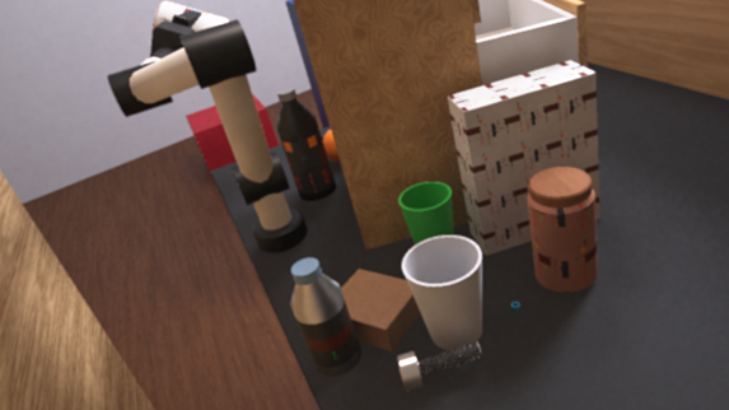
The segment joining the cup at (431, 217) and the spot at (389, 290) has a length of 10.8 cm.
The cup at (431, 217) sits 71.6 cm from the camera.
From the lens, the bottle at (323, 320) is about 60.5 cm away.
Measured in 3D, the distance from the bottle at (323, 320) to the spot at (164, 294) is 210.9 cm.
The distance from the spot at (294, 237) to the spot at (293, 200) is 15.6 cm.
The spot at (129, 79) has a depth from the camera of 81.1 cm.
